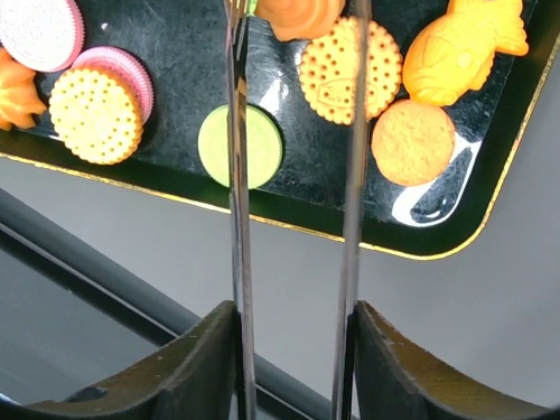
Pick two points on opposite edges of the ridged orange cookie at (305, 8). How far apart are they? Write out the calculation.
Real span ≈ 3.8 cm
Edges: (257, 8), (343, 8)
Apparent span = 343 − 257 = 86 px
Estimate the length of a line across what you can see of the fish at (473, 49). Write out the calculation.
Real span ≈ 3.2 cm
Edges: (446, 13), (490, 71)
Apparent span = √((490 − 446)² + (71 − 13)²) = 73 px
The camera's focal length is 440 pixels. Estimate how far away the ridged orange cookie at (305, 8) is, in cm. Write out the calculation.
Distance = focal length × real span ÷ apparent span = 440 × 3.8 ÷ 86 = 19.4 cm
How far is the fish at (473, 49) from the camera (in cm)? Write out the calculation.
Distance = focal length × real span ÷ apparent span = 440 × 3.2 ÷ 73 = 19.3 cm
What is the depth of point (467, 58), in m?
0.193
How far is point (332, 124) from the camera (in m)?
0.227
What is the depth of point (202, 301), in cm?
28.4
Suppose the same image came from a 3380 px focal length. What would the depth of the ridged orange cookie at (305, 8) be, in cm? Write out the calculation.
Distance = focal length × real span ÷ apparent span = 3380 × 3.8 ÷ 86 = 149.3 cm
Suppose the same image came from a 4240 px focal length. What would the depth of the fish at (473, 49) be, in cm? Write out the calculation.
Distance = focal length × real span ÷ apparent span = 4240 × 3.2 ÷ 73 = 185.9 cm
